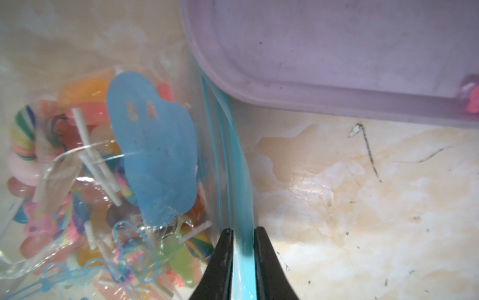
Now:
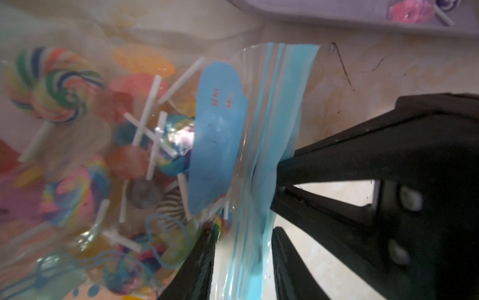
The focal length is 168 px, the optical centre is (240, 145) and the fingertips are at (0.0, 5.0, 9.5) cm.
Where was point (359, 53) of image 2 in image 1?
[399, 138]
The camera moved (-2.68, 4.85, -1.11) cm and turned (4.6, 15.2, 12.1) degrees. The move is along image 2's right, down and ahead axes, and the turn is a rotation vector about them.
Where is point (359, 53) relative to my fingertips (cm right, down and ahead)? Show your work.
In image 1: (399, 138)
Lens distortion: small
Without the rotation = (399, 138) rotated by (-4.6, -15.2, -12.1) degrees = (327, 128)
Shift in y = 128 - 53 = 75 px
Pixels from centre = 128 - 145 = -17 px
Depth = (focal length * move down - pixels from centre * move ahead) / shift = (168 * 4.85 - (-17) * (-1.11)) / 75 = (814.8 - 18.87) / 75 = 795.93 / 75 = 10.6 cm
Right of the camera: about 7.5 cm
Down from the camera: about -5.4 cm
From the fingertips = (right, down, depth) - fingertips = (7.5, -5.4, 10.6) - (0.0, 5.0, 9.5) = (7.5, -10.4, 1.1) cm
Is that point where the fingertips would close? no
